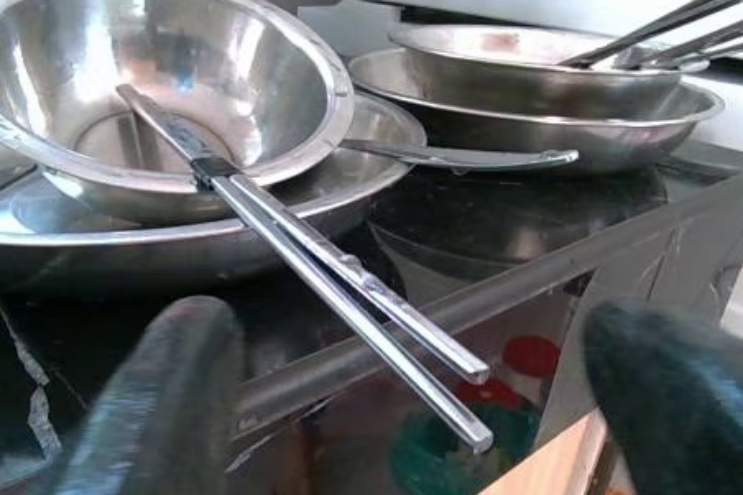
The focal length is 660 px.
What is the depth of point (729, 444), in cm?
6.6
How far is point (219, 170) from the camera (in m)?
0.17
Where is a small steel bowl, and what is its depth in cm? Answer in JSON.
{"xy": [503, 64], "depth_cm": 27.5}
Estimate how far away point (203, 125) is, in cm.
24.9
